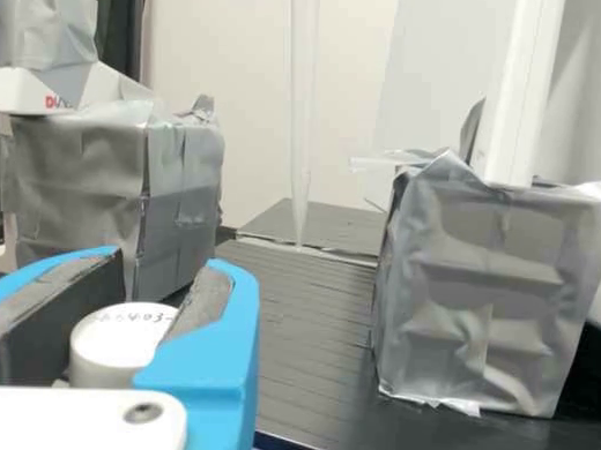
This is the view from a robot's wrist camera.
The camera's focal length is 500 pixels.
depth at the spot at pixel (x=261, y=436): 21.7 cm
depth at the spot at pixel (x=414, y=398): 25.2 cm
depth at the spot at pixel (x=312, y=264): 44.8 cm
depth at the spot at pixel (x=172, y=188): 31.3 cm
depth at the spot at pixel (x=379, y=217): 70.5 cm
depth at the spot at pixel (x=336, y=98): 106.2 cm
